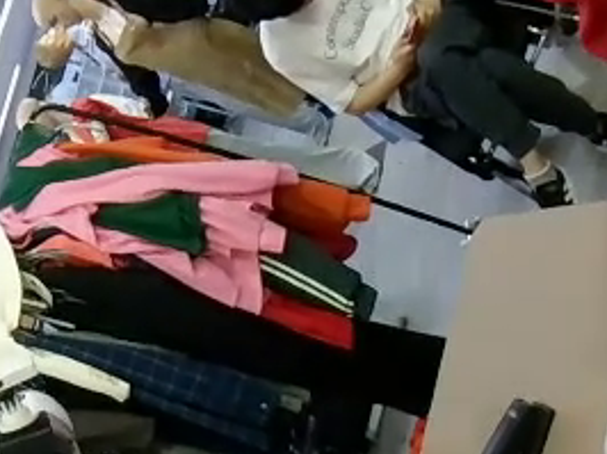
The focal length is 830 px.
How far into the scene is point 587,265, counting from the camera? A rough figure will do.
78 cm.
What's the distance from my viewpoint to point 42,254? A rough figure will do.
174 cm.
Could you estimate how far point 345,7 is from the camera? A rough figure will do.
204 cm.
